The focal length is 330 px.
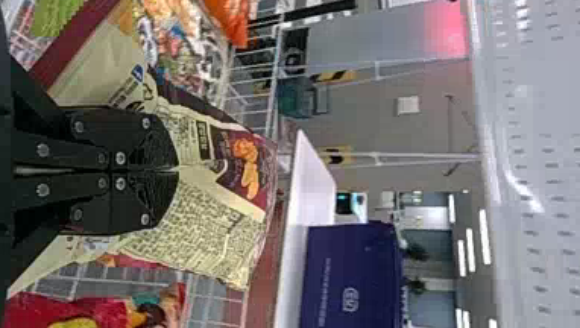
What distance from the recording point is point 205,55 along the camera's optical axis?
1.340 feet

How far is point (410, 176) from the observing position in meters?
2.37

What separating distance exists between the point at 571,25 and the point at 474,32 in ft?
0.30

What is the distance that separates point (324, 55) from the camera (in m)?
2.55

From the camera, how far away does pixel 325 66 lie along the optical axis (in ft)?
8.28

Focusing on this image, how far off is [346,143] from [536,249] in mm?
1986

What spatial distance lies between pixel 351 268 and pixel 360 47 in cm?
180.8

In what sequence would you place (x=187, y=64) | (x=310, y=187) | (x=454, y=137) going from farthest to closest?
1. (x=454, y=137)
2. (x=310, y=187)
3. (x=187, y=64)

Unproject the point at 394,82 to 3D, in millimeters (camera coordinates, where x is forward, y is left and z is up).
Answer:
(2297, -722, 564)

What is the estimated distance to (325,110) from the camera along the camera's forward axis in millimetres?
2231

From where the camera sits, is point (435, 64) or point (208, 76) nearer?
point (208, 76)

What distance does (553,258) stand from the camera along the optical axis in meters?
0.28

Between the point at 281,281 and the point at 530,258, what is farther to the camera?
the point at 281,281

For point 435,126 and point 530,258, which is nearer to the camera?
point 530,258

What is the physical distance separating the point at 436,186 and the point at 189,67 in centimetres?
231.4

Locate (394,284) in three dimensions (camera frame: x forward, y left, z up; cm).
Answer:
(104.3, -33.1, -38.5)

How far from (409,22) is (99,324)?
2.53m

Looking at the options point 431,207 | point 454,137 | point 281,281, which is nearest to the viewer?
point 281,281

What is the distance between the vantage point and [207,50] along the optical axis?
1.361ft

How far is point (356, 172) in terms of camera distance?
8.214 ft

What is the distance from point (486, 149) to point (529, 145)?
38 millimetres

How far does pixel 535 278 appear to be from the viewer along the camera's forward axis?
27.9 cm

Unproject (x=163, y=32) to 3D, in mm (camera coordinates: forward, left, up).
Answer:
(344, 132, 137)
